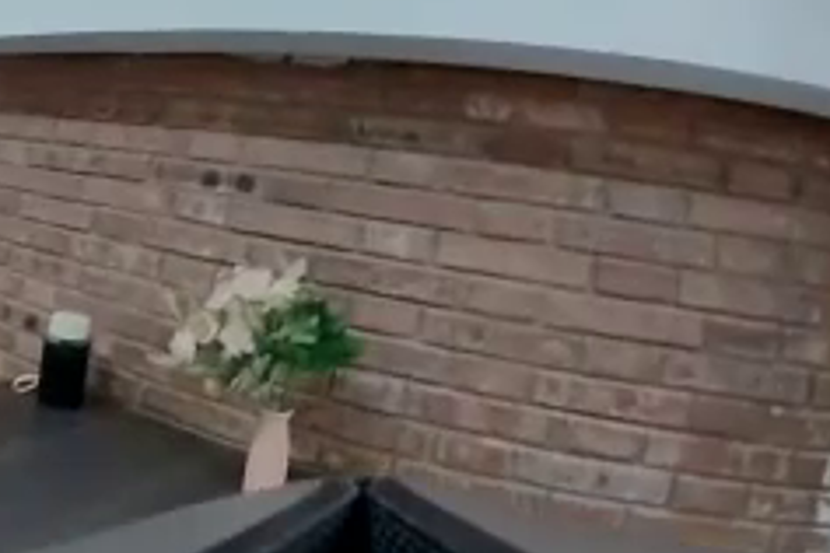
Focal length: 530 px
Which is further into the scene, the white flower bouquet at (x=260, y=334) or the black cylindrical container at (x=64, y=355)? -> the black cylindrical container
